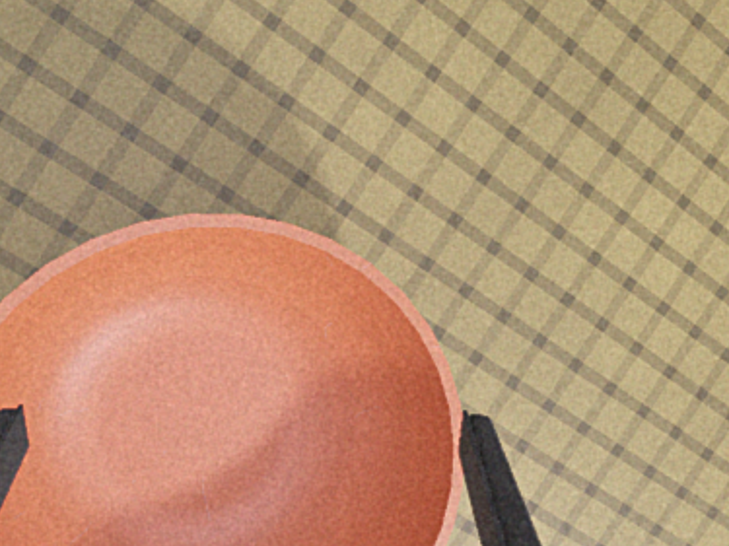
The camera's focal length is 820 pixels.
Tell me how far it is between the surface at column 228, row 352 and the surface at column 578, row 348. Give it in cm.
Roughly 11.3 centimeters.
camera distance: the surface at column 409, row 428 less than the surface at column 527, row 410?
Yes.
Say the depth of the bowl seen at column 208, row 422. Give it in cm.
Roughly 23.4 centimeters.
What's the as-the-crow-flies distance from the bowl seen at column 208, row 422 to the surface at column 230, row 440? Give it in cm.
Roughly 0.8 centimeters.
